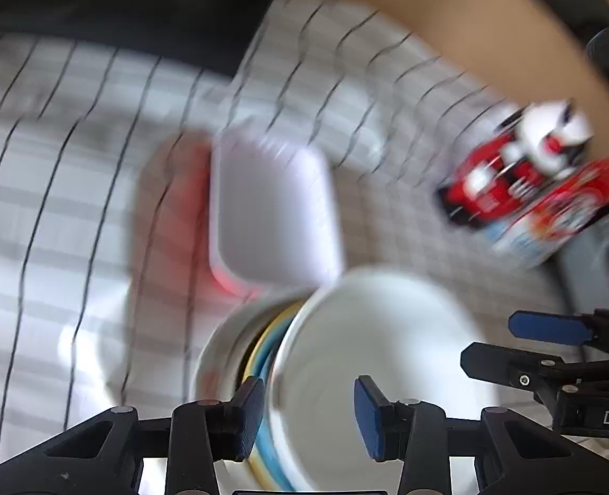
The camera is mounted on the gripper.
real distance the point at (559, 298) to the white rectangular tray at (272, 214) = 56.4 centimeters
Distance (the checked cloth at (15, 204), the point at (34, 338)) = 9.0 centimeters
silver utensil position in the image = not in view
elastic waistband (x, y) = no elastic waistband in this image
